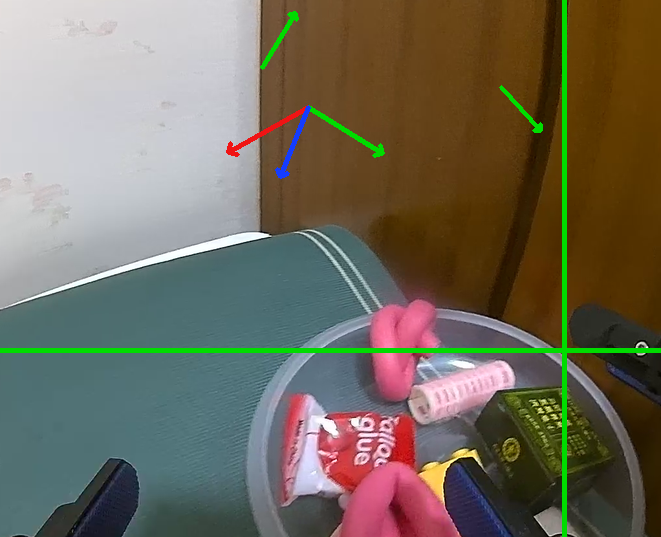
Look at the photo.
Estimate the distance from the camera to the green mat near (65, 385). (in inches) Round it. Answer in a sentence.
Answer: It's 8 inches away.
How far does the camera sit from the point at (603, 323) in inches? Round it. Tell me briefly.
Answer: About 5 inches from the camera.
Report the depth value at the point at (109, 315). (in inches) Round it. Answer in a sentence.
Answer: I'd say 10 inches.
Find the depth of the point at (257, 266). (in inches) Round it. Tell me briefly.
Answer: Roughly 12 inches.
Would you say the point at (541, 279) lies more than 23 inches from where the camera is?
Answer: no
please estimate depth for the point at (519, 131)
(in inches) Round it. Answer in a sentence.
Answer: I'd say 10 inches.
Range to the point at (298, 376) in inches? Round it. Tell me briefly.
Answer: About 9 inches from the camera.
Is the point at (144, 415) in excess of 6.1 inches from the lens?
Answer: yes
